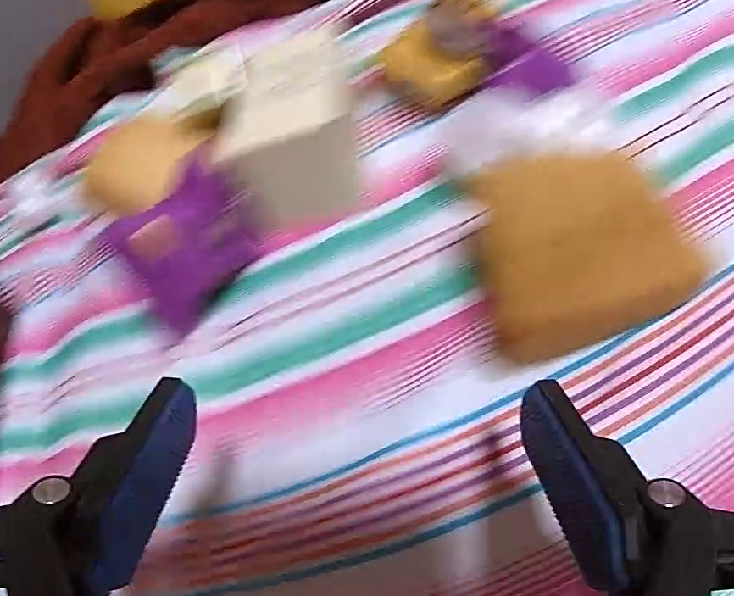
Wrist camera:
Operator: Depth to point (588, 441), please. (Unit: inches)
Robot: 3.5 inches
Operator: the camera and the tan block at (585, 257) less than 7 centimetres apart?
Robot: Nope
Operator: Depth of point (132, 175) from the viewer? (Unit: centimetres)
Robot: 22.7 centimetres
